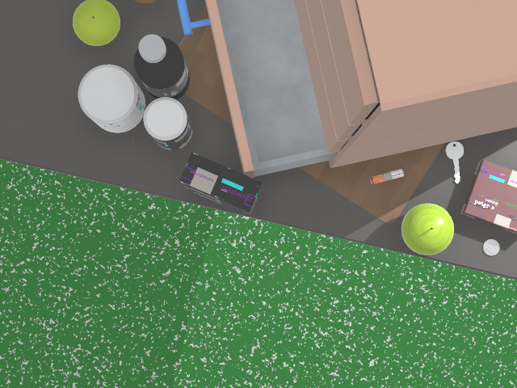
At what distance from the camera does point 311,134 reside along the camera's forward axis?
148.7 centimetres

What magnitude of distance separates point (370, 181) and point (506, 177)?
177 mm

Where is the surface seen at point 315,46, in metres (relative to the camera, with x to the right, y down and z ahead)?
(0.061, -0.158, 1.208)

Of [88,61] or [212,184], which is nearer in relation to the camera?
[212,184]

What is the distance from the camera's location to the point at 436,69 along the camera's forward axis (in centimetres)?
90.3

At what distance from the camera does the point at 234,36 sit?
58.80 inches

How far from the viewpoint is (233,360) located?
2.398 m

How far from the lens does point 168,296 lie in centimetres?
240.5

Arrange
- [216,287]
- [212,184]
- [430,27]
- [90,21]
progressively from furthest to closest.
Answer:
[216,287]
[90,21]
[212,184]
[430,27]

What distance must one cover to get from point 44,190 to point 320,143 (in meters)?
1.077

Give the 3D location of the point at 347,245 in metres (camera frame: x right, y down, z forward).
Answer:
(0.191, 0.110, 2.413)

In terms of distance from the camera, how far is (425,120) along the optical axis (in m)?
1.082

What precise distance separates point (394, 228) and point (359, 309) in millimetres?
938

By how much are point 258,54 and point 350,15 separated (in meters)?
0.586

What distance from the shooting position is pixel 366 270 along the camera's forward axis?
241.1 cm

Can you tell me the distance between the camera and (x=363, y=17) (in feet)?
2.968
